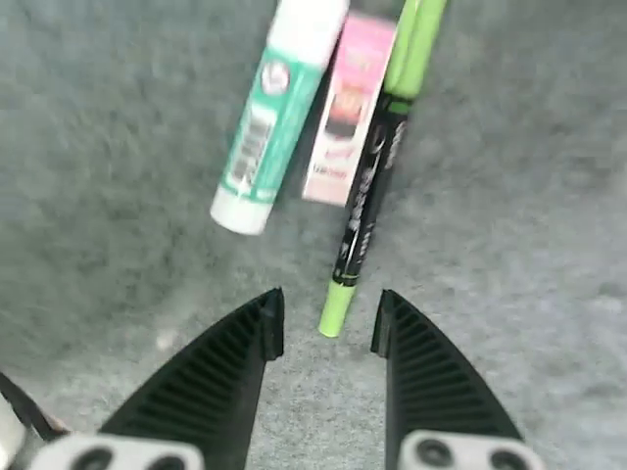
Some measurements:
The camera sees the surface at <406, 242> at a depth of 0.18 m.
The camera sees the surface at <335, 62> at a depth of 0.14 m.
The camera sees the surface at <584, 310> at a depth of 0.20 m.
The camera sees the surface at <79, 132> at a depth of 0.15 m.
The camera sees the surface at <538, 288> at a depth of 0.19 m.
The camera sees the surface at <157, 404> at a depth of 0.08 m.
